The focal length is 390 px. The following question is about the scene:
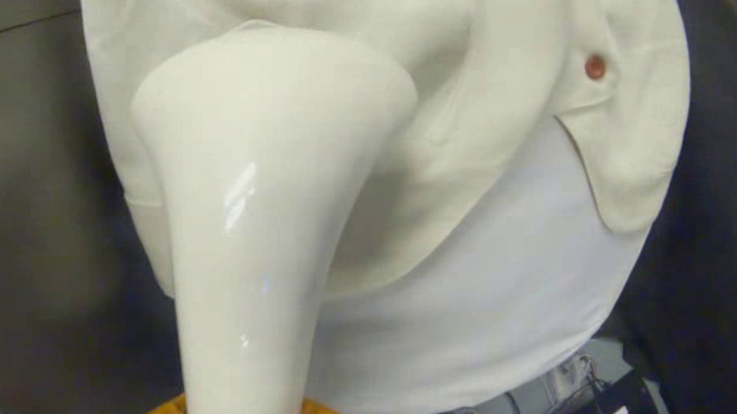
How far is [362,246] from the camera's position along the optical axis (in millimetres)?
207

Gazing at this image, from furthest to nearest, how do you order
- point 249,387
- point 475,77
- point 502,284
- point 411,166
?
point 502,284, point 411,166, point 475,77, point 249,387

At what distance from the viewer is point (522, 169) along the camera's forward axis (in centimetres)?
21.5

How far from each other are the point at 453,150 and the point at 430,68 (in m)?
0.049

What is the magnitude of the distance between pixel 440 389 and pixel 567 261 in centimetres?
17.5

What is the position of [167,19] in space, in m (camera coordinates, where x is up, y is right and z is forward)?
(0.089, -0.072, 0.123)

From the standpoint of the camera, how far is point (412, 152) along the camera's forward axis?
0.612 ft

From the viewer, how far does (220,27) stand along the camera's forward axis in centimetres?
13.1

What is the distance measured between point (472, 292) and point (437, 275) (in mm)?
43

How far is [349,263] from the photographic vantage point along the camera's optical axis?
8.29 inches

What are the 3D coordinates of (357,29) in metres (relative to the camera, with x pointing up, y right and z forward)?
(0.083, 0.001, 0.144)

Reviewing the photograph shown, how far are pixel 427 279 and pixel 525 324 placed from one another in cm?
14.3

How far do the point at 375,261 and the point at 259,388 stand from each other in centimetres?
13.0

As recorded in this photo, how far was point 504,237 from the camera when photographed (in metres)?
0.247

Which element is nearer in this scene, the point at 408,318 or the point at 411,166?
the point at 411,166

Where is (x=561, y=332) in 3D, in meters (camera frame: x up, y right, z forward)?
(-0.137, 0.214, 0.353)

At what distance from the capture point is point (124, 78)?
5.20 inches

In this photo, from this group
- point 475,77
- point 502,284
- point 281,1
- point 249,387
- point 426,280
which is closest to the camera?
point 249,387

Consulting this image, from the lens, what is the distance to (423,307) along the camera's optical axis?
266 mm

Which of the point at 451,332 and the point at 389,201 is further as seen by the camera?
the point at 451,332

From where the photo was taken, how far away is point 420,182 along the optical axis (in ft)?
0.648

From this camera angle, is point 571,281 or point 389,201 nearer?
point 389,201

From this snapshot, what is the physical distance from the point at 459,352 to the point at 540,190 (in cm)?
17.4
